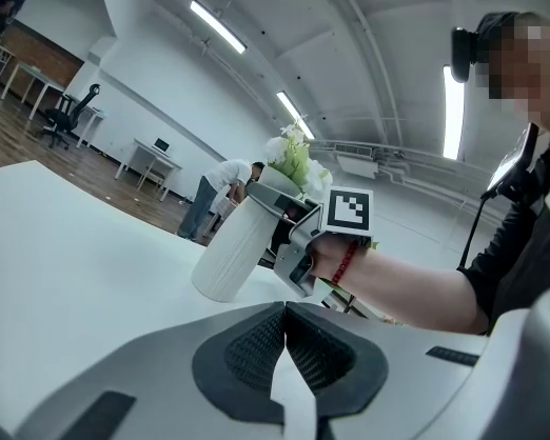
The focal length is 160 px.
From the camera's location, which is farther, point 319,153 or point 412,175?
point 319,153

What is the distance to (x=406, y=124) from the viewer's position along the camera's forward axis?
2.089m

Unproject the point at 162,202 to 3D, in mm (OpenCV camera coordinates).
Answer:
(-2167, -339, 2734)

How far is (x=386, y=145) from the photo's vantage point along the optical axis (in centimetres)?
235.9

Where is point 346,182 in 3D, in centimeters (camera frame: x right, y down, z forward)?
(182.6, -97.4, 382.0)

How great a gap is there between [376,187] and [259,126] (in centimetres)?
344.4

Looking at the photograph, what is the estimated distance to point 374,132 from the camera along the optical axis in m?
2.720

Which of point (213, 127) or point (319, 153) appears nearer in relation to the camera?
point (213, 127)

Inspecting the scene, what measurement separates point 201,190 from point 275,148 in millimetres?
1856

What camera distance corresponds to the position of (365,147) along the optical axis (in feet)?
9.037

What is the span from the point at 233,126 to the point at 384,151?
358.9cm

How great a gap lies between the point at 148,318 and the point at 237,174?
1.935 meters

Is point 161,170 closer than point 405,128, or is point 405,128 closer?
point 405,128

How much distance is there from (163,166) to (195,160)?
774 mm

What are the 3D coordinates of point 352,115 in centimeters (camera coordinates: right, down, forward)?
(157.5, -218.6, 273.3)

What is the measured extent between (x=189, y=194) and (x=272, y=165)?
427.9cm

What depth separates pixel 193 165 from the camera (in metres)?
3.659

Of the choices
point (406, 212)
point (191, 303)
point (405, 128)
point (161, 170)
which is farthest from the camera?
point (161, 170)

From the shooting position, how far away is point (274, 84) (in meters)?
2.964

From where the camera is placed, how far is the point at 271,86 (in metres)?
3.071

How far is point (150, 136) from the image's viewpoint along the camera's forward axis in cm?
289.0

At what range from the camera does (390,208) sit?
114.54 inches

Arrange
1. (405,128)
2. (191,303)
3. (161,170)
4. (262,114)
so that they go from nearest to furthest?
(191,303) < (405,128) < (161,170) < (262,114)
